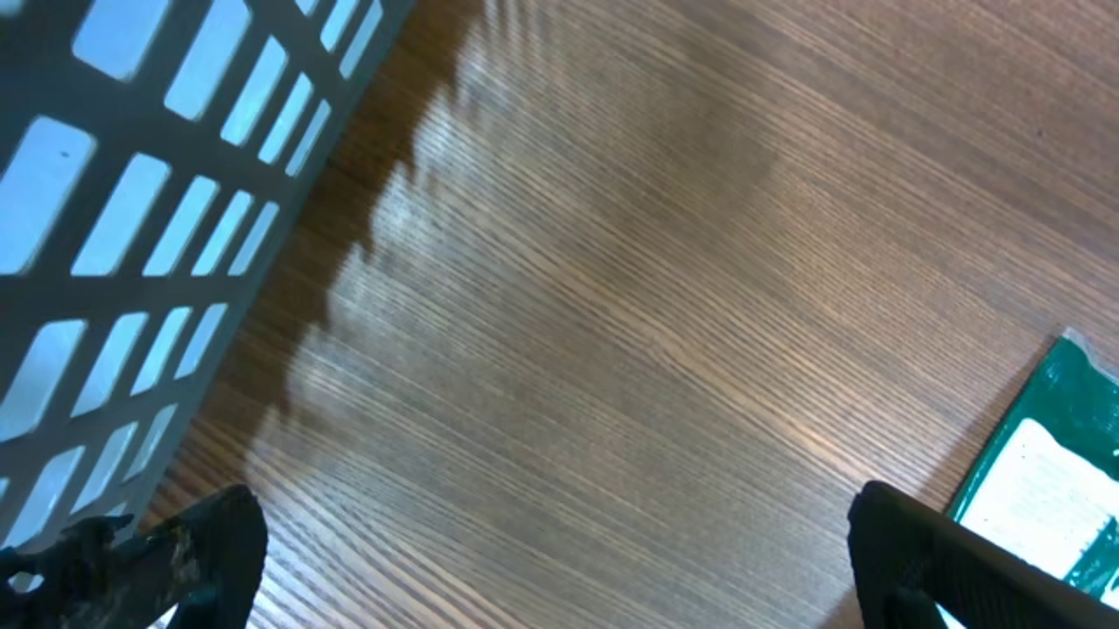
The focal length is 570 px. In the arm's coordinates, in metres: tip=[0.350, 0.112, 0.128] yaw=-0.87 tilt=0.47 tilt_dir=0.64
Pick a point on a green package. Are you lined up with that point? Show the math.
Green package: at (1035, 500)
Going straight down, the gripper lands at: (548, 401)
Offset right in the picture ≈ 0.205 m
Offset up in the picture ≈ -0.039 m
Picture right, in the arm's axes = (cos(yaw), sin(yaw)) = (cos(-0.87), sin(-0.87)) = (0.645, -0.764)
Picture up, in the arm's axes = (-sin(yaw), cos(yaw)) = (0.764, 0.645)
Move = offset right · picture right + offset up · picture up = 0.205 · (0.645, -0.764) + (-0.039) · (0.764, 0.645) = (0.102, -0.182) m
New position = tip + move = (0.350, 0.112) + (0.102, -0.182) = (0.452, -0.070) m
Length of the move = √(0.102² + (-0.182)²) = 0.209 m
Lined up (within 0.02 m)? 0.209 ≥ 0.02, so no
